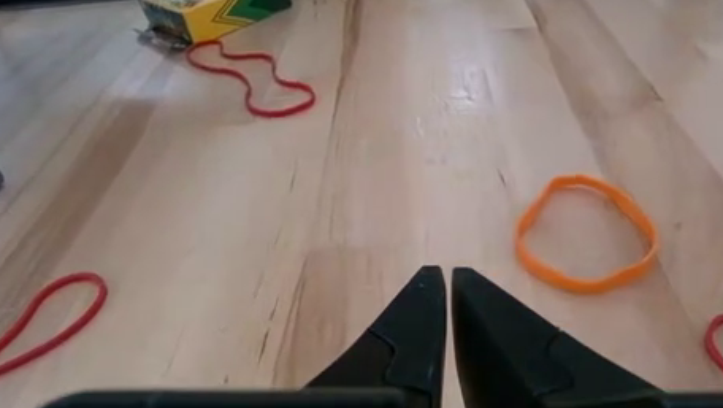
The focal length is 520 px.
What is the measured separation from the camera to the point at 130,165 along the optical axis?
0.288 metres

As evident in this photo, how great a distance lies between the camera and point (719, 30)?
0.322 metres

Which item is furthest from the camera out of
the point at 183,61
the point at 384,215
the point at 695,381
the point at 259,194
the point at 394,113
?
the point at 183,61

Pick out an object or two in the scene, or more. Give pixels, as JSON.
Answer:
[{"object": "orange band", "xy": [585, 234]}]

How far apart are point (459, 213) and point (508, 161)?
45mm

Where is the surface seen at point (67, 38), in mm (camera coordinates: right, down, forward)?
(-248, -140, 452)

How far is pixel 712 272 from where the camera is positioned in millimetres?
180

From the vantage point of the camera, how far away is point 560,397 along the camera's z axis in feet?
0.180

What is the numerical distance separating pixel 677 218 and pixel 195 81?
11.88 inches

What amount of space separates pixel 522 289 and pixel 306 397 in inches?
6.52

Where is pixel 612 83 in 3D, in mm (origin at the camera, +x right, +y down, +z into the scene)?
(147, -71, 289)

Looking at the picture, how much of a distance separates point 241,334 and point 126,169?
0.468ft

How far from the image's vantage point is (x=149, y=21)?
0.433m

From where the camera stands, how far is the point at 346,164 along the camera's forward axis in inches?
10.34

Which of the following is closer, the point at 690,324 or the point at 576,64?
the point at 690,324

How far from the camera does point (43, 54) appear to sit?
430mm

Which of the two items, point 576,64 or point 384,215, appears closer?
point 384,215

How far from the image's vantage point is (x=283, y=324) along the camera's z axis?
192mm
